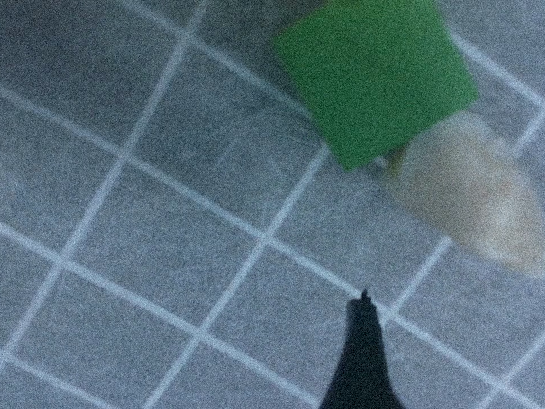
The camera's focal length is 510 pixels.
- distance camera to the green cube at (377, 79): 4.5 in.
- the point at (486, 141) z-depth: 5.5 in.
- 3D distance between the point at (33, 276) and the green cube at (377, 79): 4.6 in.
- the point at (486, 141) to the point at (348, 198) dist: 1.6 in.
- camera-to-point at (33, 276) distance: 6.3 in.
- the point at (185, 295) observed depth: 6.4 in.
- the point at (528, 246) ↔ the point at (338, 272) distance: 2.2 in.
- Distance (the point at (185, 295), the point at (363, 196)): 2.5 in.
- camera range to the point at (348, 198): 6.2 in.
